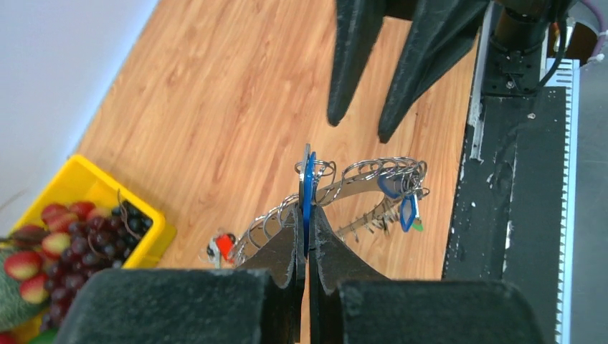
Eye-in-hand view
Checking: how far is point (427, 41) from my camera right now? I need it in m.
0.123
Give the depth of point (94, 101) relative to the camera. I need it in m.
0.662
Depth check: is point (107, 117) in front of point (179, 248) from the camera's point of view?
no
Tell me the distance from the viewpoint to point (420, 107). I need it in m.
0.471
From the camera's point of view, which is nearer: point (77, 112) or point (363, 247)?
point (363, 247)
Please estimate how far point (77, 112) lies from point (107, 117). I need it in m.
0.065
